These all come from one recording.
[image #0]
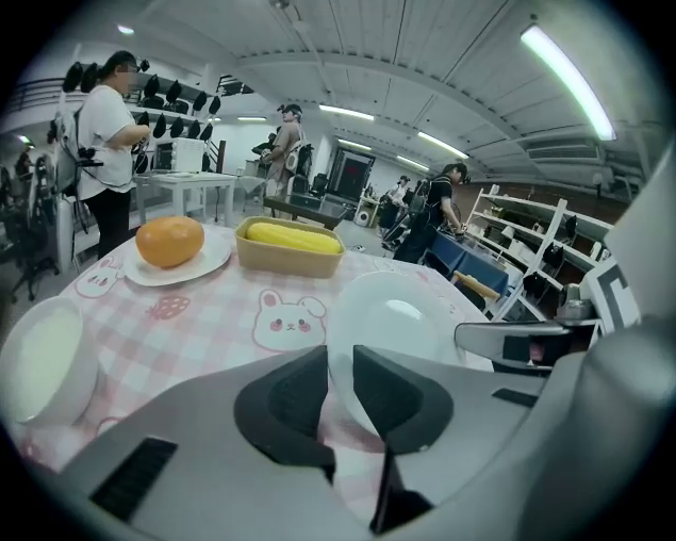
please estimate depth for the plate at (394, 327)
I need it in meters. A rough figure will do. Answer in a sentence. The camera is 0.14 m from the plate at (394, 327).
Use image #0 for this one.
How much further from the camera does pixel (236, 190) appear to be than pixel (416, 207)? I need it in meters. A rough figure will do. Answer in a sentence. It's 1.51 m deeper.
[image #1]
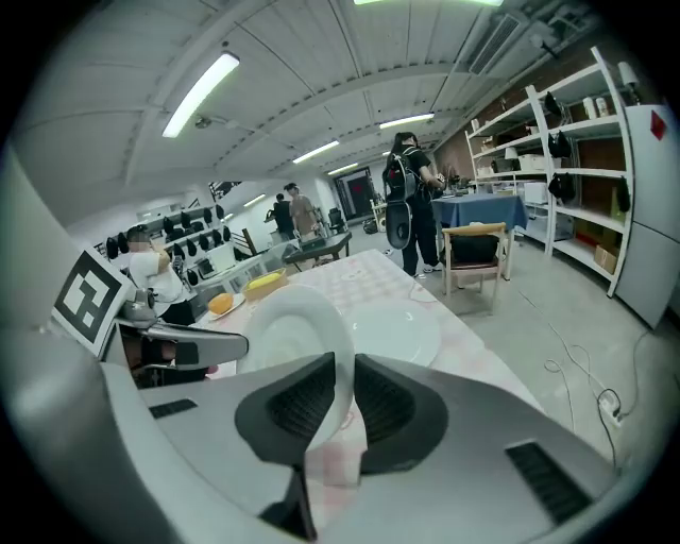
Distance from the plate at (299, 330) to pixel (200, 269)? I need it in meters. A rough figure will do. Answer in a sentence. My estimate is 2.16 m.
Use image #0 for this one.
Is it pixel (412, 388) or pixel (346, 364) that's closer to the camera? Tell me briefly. Pixel (412, 388), by the look of it.
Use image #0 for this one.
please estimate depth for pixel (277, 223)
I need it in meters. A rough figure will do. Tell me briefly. Roughly 0.28 m from the viewpoint.
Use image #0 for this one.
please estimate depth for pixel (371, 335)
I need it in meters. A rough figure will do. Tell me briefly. Somewhere near 0.13 m.
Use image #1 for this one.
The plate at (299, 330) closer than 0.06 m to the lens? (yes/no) No.
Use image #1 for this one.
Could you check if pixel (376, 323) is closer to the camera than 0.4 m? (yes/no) Yes.
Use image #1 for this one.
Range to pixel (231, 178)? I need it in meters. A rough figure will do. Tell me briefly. Approximately 3.07 m.
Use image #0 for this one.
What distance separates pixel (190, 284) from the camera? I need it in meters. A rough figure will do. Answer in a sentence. I'd say 0.15 m.
